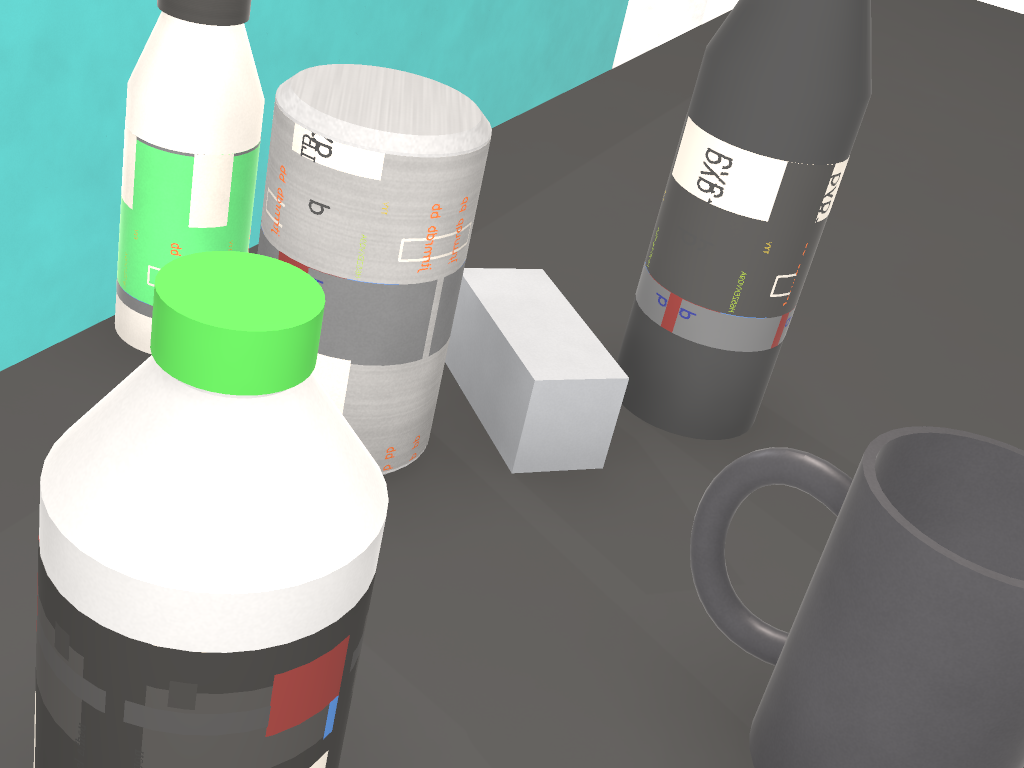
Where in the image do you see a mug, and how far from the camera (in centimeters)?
[887, 606], 29.9 centimeters

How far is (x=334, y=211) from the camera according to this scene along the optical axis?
1.217ft

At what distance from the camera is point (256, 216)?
39.98 inches

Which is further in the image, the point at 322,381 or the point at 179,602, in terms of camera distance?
the point at 322,381

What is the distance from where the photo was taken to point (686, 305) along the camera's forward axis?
0.469 m

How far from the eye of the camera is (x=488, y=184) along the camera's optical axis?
26.46 inches

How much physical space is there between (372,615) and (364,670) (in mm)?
23

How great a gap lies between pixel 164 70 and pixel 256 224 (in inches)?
24.03

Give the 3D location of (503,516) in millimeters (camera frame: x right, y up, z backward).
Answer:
(-3, -44, -424)

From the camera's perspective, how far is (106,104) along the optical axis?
801 millimetres

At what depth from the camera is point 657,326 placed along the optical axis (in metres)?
0.480

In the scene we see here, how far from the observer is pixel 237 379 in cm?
22.1

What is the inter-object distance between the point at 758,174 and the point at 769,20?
5.1 cm

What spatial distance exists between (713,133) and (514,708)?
21.0cm

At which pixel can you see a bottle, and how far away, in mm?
(208, 541), 223 mm

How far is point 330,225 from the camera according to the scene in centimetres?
37.3

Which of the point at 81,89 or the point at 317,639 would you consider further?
the point at 81,89

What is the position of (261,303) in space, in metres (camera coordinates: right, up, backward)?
(-0.044, 0.014, -0.226)

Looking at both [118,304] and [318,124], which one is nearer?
[318,124]
